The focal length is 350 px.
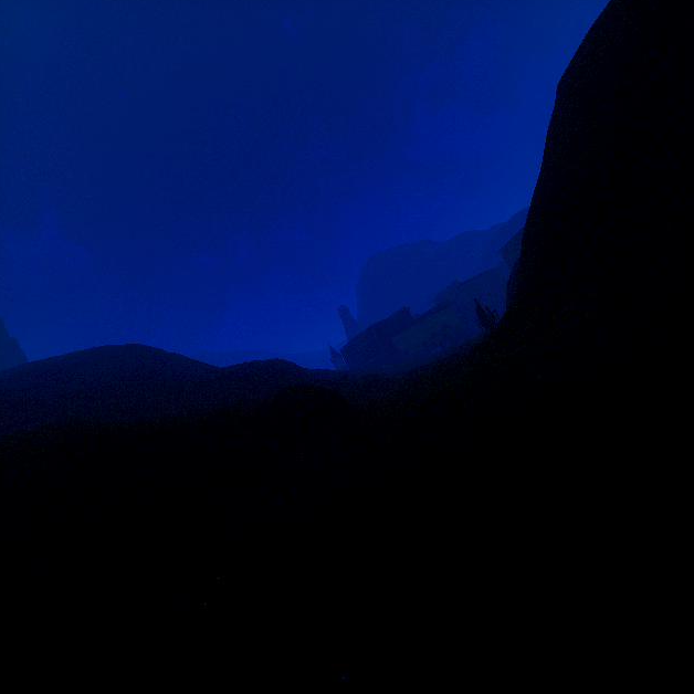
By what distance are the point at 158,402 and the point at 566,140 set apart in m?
34.0

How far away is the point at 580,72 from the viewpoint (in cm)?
1527

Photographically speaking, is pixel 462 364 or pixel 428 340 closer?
pixel 462 364

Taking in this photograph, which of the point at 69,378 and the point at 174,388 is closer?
the point at 174,388

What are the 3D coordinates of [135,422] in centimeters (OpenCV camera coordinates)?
(-1133, 406, 1904)

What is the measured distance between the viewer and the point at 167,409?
100 ft

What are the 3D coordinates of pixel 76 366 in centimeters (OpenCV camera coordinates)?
(-3258, 235, 4292)

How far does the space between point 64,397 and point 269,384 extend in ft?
60.1

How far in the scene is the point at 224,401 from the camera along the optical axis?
108 feet

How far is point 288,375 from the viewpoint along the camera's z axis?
38.9m

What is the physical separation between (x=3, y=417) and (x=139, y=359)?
55.5 feet

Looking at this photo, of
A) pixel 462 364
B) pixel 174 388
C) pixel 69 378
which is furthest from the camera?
pixel 69 378

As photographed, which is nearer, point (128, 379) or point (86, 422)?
point (86, 422)

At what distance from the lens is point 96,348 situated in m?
50.7

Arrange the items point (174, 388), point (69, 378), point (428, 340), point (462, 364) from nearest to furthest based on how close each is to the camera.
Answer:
point (462, 364) < point (174, 388) < point (69, 378) < point (428, 340)

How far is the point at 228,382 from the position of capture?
3732 cm

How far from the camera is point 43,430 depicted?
1748 cm

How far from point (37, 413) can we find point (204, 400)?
510 inches

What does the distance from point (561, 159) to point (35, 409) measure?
40.8 meters

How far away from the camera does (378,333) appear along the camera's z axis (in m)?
76.1

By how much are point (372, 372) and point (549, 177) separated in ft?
127

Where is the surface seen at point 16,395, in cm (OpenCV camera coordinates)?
(-3197, 466, 3442)

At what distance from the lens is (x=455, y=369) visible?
62.9 feet
